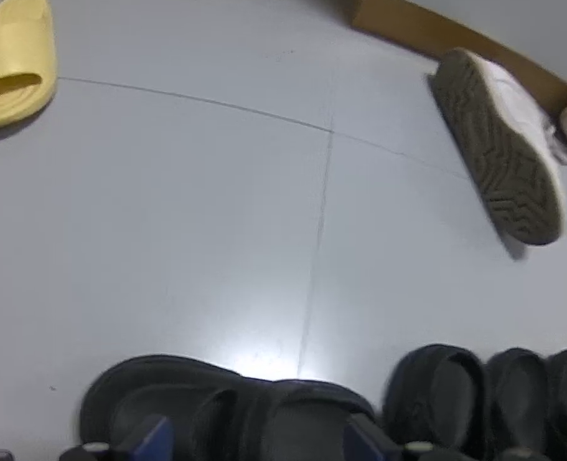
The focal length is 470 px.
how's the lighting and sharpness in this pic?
it's a bit soft and blurry, with a bright glare spot near the bottom middle.
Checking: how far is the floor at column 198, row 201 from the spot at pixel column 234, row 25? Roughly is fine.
It's about 28 centimeters.
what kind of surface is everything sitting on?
a pale grey tiled floor
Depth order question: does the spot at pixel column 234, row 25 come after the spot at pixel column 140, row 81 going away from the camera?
yes
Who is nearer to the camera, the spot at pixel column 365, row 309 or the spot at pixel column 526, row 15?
The spot at pixel column 365, row 309 is nearer the lens.
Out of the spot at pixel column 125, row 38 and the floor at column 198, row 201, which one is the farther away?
The more distant is the spot at pixel column 125, row 38.
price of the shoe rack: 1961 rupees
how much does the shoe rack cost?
the shoe rack costs 1961 rupees.
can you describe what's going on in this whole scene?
several pieces of footwear are scattered around the edges, with black ones along the bottom, part of a yellow slide at the top left and a white shoe tipped on its side at the right. a brown strip runs along the top right, and the middle is mostly empty.
